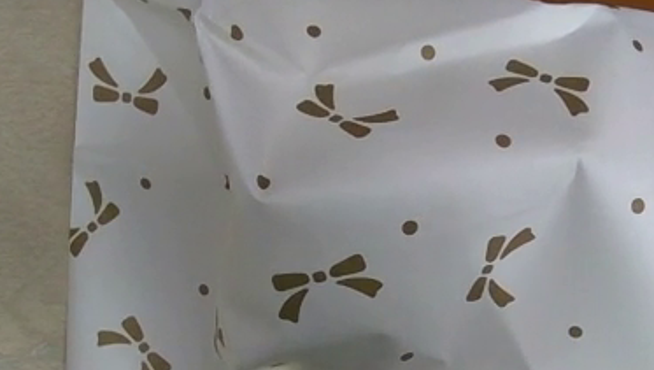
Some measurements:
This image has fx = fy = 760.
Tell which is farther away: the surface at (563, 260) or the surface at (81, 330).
The surface at (81, 330).
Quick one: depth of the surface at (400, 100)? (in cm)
Approximately 15.3 centimetres.
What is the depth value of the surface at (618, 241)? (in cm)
Approximately 14.0 centimetres.
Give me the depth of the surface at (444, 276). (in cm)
Approximately 14.0 centimetres.
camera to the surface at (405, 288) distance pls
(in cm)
Approximately 14.1 centimetres.
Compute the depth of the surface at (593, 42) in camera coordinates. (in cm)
Approximately 15.9 centimetres.
